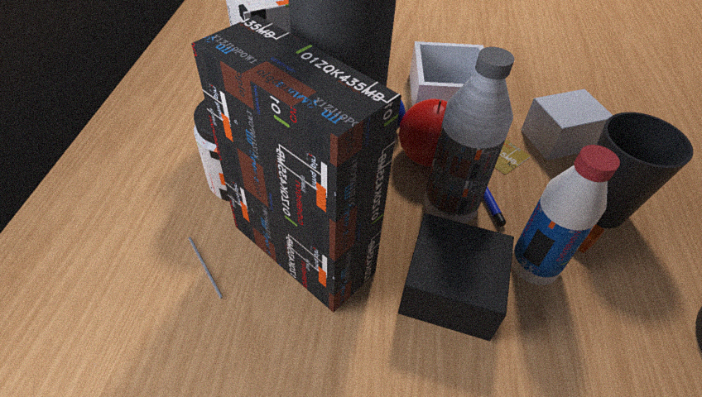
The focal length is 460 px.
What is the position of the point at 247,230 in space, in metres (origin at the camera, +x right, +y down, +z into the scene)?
(-0.107, 0.033, 0.479)

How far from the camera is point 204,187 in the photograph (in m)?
0.538

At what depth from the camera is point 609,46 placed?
30.77 inches

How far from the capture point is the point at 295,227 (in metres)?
0.389

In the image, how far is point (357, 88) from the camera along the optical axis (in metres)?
0.307

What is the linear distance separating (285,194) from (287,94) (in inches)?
3.72

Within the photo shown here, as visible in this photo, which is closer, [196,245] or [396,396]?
[396,396]

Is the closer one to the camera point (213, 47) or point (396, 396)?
point (213, 47)

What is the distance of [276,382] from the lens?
1.298 feet

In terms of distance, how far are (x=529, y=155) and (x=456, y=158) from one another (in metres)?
0.194

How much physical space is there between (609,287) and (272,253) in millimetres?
343

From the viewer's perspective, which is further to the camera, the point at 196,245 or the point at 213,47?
the point at 196,245

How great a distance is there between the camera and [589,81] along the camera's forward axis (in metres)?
0.711

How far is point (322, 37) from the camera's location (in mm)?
361

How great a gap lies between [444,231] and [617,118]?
0.224m

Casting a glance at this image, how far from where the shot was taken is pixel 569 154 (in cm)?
59.6

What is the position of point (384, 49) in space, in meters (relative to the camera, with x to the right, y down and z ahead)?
(0.028, -0.125, 0.386)

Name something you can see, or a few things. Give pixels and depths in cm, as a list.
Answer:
- cup (635, 173): 44.6 cm
- bottle (471, 139): 42.4 cm
